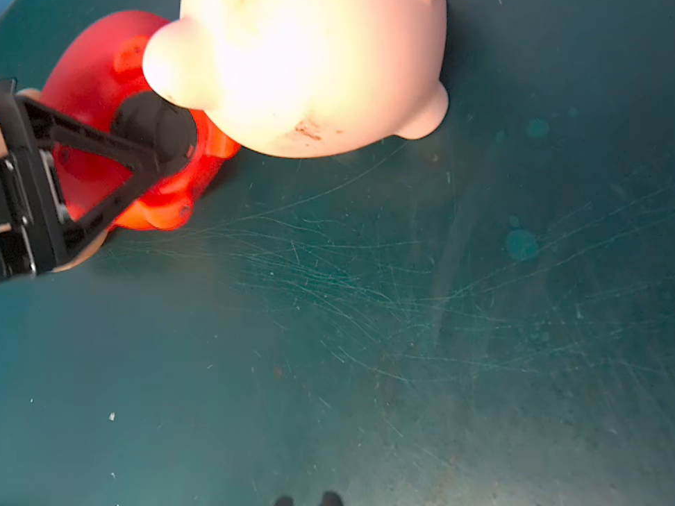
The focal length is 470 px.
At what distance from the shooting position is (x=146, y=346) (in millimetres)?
324

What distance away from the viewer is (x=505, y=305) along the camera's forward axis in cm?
20.4

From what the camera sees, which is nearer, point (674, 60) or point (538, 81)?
point (674, 60)

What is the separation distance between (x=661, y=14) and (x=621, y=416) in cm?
14.1

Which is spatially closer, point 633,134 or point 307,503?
point 633,134

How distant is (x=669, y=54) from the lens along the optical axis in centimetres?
18.9

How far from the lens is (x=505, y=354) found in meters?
0.20

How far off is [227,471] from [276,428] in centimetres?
4.6

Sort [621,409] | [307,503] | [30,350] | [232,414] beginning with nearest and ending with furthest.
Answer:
1. [621,409]
2. [307,503]
3. [232,414]
4. [30,350]

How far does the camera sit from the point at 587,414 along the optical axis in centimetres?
18.4

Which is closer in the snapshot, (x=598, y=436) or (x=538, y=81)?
(x=598, y=436)

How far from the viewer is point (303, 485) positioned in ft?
0.79

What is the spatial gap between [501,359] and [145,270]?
251 mm

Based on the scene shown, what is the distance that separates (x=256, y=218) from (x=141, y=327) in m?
0.13

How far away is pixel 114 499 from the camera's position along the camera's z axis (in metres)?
0.32

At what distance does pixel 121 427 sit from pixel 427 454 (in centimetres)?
23.4

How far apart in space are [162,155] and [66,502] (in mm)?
286

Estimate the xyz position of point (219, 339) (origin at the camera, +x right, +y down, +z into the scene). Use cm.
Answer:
(-7.6, 5.1, 28.7)

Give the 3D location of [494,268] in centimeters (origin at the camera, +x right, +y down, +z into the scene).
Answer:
(6.6, 0.6, 20.9)

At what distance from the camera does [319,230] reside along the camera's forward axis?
0.851 ft

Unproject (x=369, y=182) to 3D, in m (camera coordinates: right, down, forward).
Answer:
(0.015, -0.034, 0.248)

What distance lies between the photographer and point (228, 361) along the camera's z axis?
0.920 ft

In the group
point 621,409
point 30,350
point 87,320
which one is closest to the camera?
point 621,409
